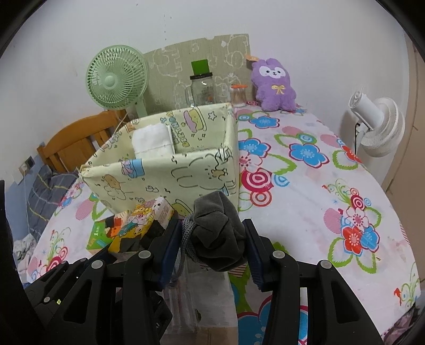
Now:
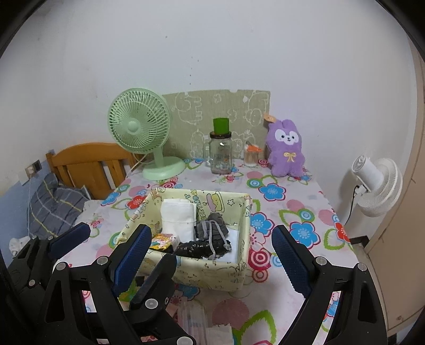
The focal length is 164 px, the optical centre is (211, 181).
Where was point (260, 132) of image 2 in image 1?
[245, 74]
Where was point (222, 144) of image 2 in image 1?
[203, 83]
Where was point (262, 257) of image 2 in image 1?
[261, 178]
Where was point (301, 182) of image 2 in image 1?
[296, 114]
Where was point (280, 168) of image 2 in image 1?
[269, 101]
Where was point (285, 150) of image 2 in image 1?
[272, 83]
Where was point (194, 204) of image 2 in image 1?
[170, 125]
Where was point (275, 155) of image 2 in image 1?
[262, 89]
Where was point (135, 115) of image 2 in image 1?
[111, 69]
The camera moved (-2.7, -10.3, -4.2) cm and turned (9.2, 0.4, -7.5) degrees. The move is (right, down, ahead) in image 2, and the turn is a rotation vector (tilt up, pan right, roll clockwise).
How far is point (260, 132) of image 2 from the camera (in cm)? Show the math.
Match in image 1: (245, 74)
Lens distortion: too large to triangulate
Depth ≈ 60.9 cm
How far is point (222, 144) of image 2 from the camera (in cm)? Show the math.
Match in image 1: (203, 83)
Lens distortion: too large to triangulate
Depth ≈ 51.0 cm
